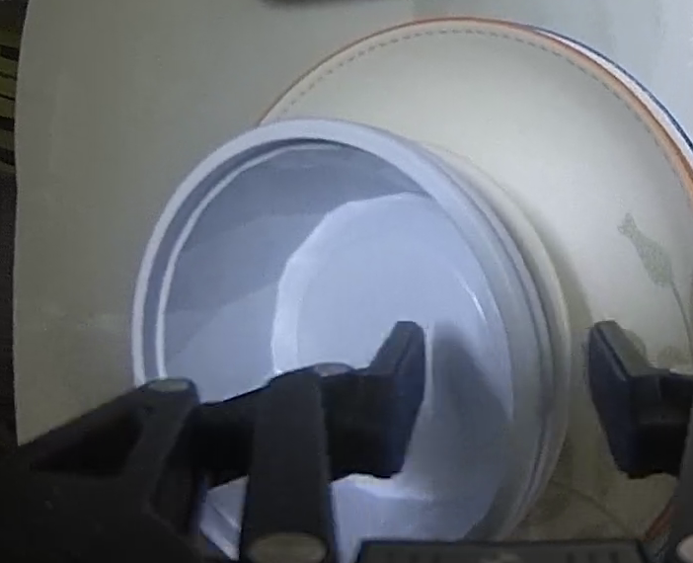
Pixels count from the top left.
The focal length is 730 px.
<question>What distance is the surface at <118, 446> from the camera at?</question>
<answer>9.1 centimetres.</answer>
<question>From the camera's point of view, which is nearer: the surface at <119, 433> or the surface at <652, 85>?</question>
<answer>The surface at <119, 433>.</answer>
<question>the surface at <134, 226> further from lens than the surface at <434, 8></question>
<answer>Yes.</answer>
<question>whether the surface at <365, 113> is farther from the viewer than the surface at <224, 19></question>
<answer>No.</answer>
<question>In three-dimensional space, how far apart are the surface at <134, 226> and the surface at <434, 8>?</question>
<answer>20.6 centimetres.</answer>
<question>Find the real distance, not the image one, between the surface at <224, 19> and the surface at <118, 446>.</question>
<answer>31.6 centimetres.</answer>
